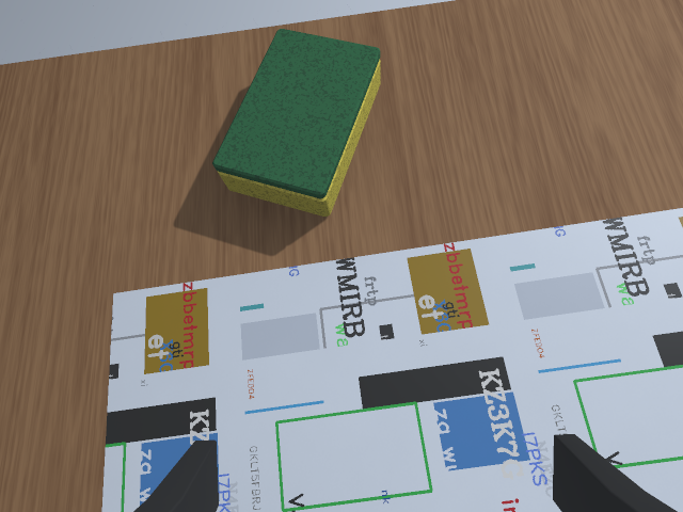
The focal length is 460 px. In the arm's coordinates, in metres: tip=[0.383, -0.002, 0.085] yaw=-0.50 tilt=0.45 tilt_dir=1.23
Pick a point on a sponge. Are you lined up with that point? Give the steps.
Sponge: pixel (300, 121)
Spot straight below the gripper: (384, 455)
Gap right in the picture ≈ -0.036 m
Gap up in the picture ≈ 0.157 m
Picture right, in the arm's axes = (cos(yaw), sin(yaw)) = (cos(-0.50), sin(-0.50)) = (0.878, -0.479)
Picture up, in the arm's axes = (-sin(yaw), cos(yaw)) = (0.479, 0.878)
Move = gap right × picture right + gap up × picture up = -0.036 × (0.878, -0.479) + 0.157 × (0.479, 0.878) = (0.044, 0.155) m
New position = tip + move = (0.383, -0.002) + (0.044, 0.155) = (0.427, 0.153) m
Length of the move = √(0.044² + 0.155²) = 0.161 m
Lined up (within 0.02 m)? 0.161 ≥ 0.02, so no
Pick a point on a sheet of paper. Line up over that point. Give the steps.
Sheet of paper: pixel (410, 373)
Spot straight below the gripper: (384, 455)
Gap right in the picture ≈ 0.013 m
Gap up in the picture ≈ 0.034 m
Picture right, in the arm's axes = (cos(yaw), sin(yaw)) = (cos(-0.50), sin(-0.50)) = (0.878, -0.479)
Picture up, in the arm's axes = (-sin(yaw), cos(yaw)) = (0.479, 0.878)
Move = gap right × picture right + gap up × picture up = 0.013 × (0.878, -0.479) + 0.034 × (0.479, 0.878) = (0.028, 0.024) m
New position = tip + move = (0.383, -0.002) + (0.028, 0.024) = (0.411, 0.022) m
Length of the move = √(0.028² + 0.024²) = 0.037 m
Already lined up (within 0.02 m)? 0.037 ≥ 0.02, so no
